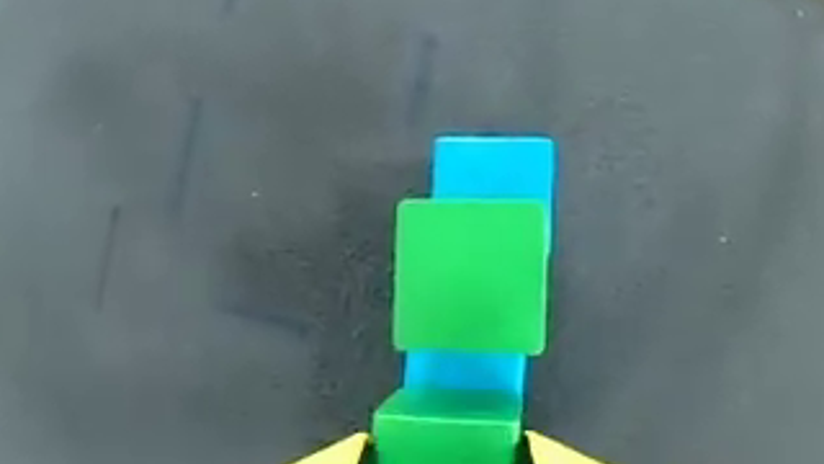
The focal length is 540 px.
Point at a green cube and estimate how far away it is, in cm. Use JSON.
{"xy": [467, 251], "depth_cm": 11.0}
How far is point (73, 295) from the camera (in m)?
0.191
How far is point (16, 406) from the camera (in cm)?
19.4
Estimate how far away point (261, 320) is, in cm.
17.6
